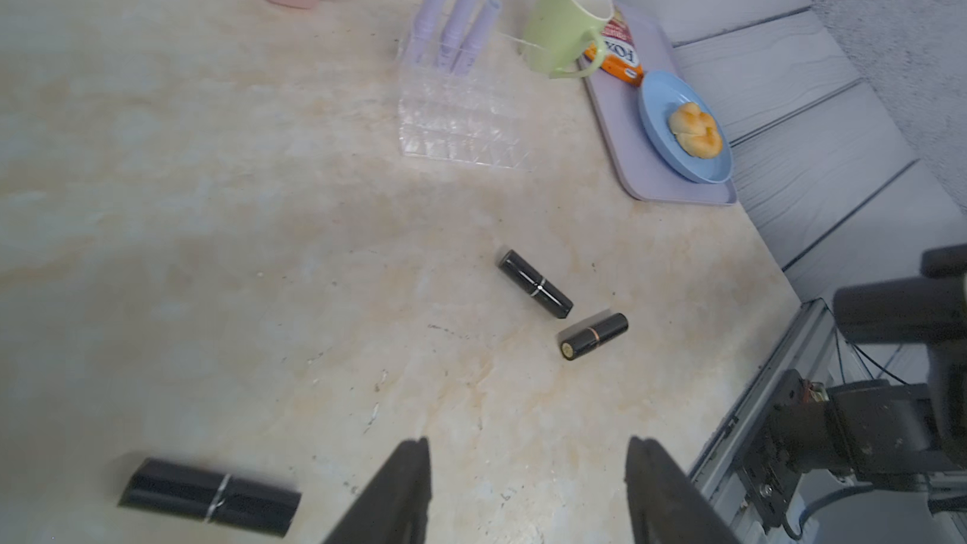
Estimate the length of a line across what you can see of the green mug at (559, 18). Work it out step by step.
Physical span ≈ 8.4 cm
Edge pixels: (534, 8), (601, 37)
Span in the image = sqrt((601 - 534)^2 + (37 - 8)^2) = 73 px
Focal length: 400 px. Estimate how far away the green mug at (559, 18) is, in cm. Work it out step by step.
Distance from the camera = focal length * physical span / span in the image = 400 * 8.4 / 73 = 46.0 cm
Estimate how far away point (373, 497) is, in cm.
7.2
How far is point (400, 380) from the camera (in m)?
0.279
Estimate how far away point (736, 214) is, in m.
0.648
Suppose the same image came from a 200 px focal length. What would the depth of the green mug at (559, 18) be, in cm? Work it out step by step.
Distance from the camera = focal length * physical span / span in the image = 200 * 8.4 / 73 = 23.0 cm
